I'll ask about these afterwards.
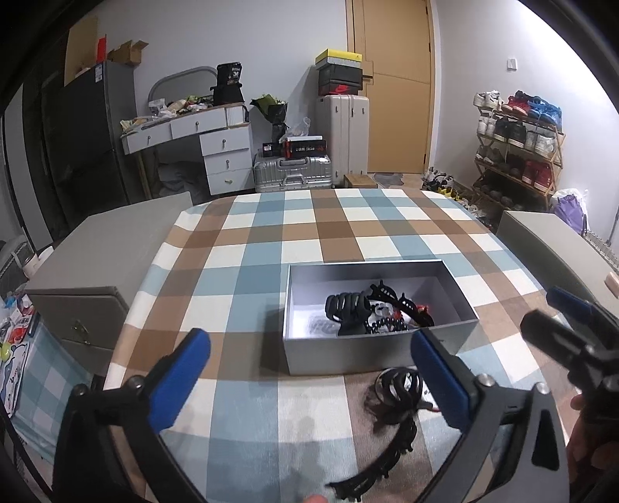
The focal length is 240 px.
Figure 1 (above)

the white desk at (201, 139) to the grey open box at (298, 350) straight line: 161.6 centimeters
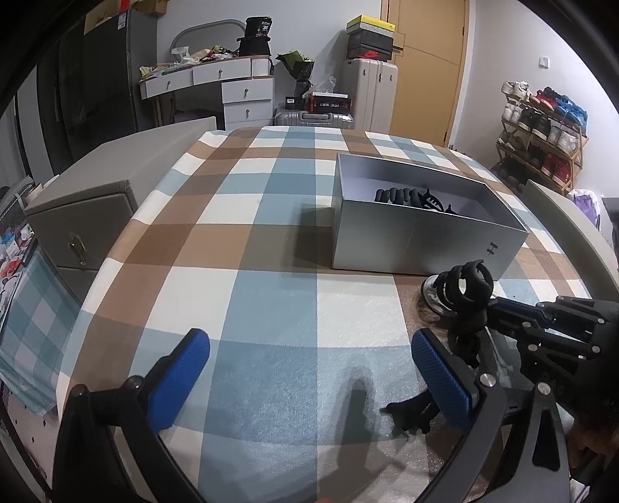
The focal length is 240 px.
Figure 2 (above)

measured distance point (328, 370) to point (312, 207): 17.7 centimeters
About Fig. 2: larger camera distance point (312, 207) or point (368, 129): Point (368, 129)
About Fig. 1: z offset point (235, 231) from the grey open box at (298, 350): 26.0 centimeters
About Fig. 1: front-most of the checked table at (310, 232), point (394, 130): The checked table at (310, 232)
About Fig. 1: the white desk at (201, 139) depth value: 131.9 centimeters
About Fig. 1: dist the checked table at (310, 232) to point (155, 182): 179.3 centimeters
